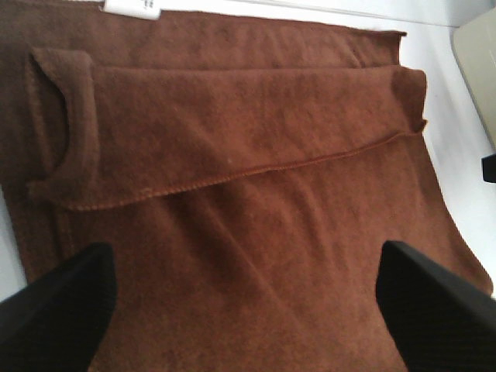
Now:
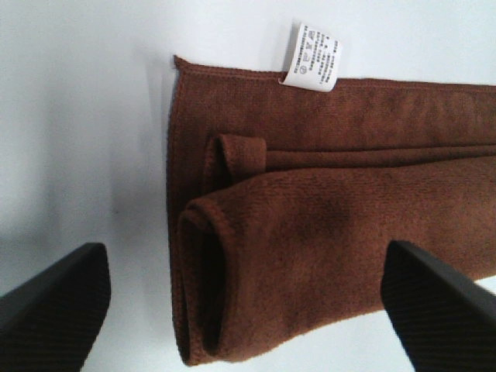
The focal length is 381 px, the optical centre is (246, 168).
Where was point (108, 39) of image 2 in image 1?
out of view
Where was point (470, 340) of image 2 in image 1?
on the gripper
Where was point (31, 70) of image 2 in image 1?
out of view
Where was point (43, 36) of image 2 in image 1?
out of view
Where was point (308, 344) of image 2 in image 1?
out of view
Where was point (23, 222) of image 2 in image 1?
out of view
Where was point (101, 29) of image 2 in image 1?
out of view
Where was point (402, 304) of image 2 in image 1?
on the gripper
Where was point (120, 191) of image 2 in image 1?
out of view
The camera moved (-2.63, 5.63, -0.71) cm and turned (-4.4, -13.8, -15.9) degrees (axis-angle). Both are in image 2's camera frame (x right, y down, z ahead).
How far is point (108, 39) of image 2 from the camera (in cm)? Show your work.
Same point in image 1: out of view, so can't triangulate
Estimated depth ≈ 15.6 cm
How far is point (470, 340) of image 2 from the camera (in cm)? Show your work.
Same point in image 1: it moves with the camera, so can't triangulate
Estimated depth ≈ 8.0 cm
